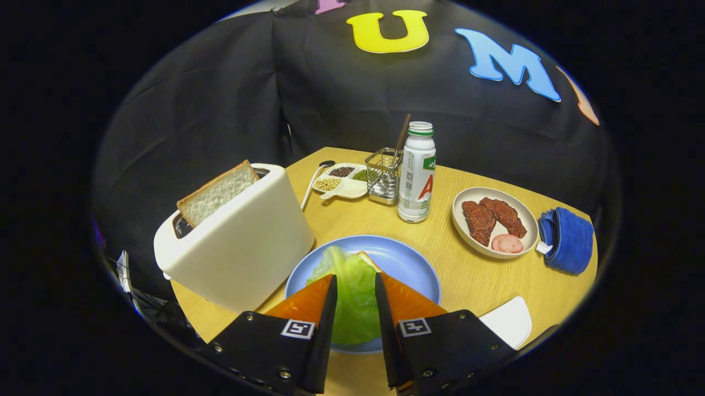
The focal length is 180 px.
Query: Depth of the round wooden table at (352, 220) from the viewer? Reply in plain English.
Result: Seen from the camera, the round wooden table at (352, 220) lies at a depth of 0.371 m.
Query: Taking depth into account, what's the distance between the round wooden table at (352, 220) and the blue plate at (407, 264)? Reply in plain English.
Result: As the crow flies, the round wooden table at (352, 220) to the blue plate at (407, 264) is 0.162 m.
Query: distance from camera to the blue plate at (407, 264)? Reply in plain English.
Result: The depth of the blue plate at (407, 264) is 0.250 m.
Query: I want to know how far the white toaster at (242, 242) is from the point at (473, 116). Reply in plain English.
Result: The Euclidean distance from the white toaster at (242, 242) to the point at (473, 116) measures 0.658 m.
Query: Of the two, the point at (255, 307) and the point at (443, 120), which is closest to the camera? Reply in plain English.
Result: Between the point at (255, 307) and the point at (443, 120), the one closer to the camera is the point at (255, 307).
